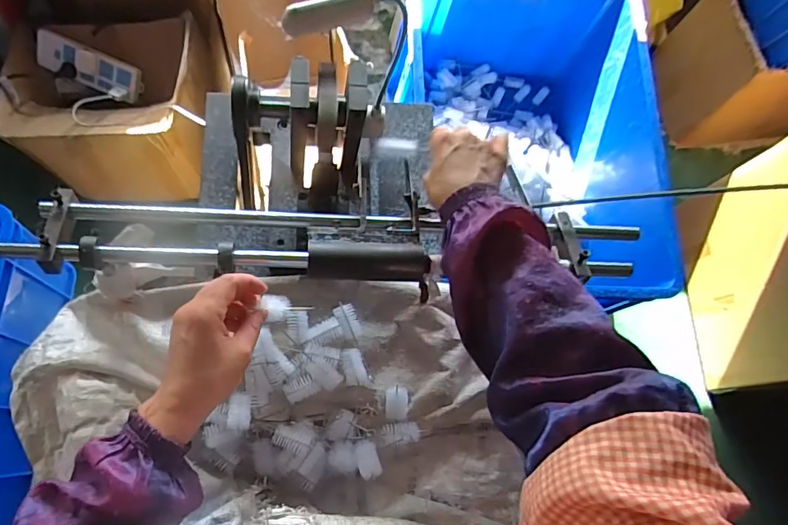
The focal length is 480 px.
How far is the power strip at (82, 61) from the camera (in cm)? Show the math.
Opposite edges: (36, 45), (142, 90)
True span ≈ 26.4 cm
Apparent span = √((142 − 36)² + (90 − 45)²) = 115 px
Distance = focal length × true span / apparent span = 480 × 26.4 / 115 = 110.2 cm
